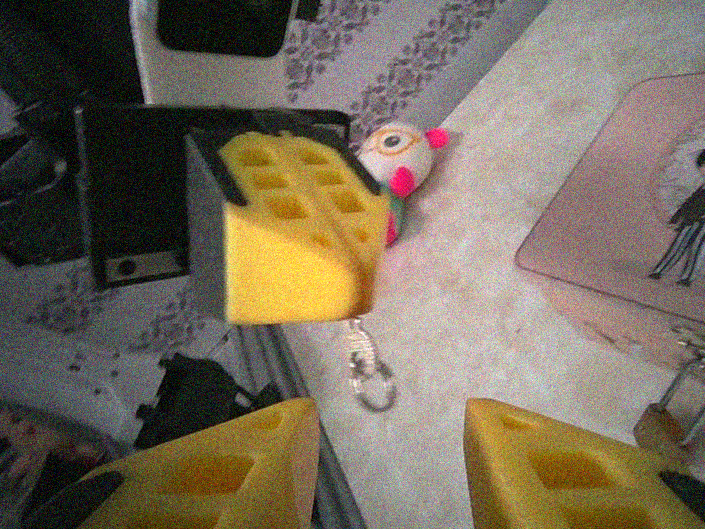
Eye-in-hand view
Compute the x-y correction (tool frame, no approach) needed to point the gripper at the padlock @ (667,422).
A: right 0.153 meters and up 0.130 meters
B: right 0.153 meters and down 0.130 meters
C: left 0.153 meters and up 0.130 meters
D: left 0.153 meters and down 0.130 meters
B
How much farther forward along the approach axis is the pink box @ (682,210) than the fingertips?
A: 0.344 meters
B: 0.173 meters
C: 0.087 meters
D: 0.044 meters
B
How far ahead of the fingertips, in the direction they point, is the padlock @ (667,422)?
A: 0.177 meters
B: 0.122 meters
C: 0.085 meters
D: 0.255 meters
B
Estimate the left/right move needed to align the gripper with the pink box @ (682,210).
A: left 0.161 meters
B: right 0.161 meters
B
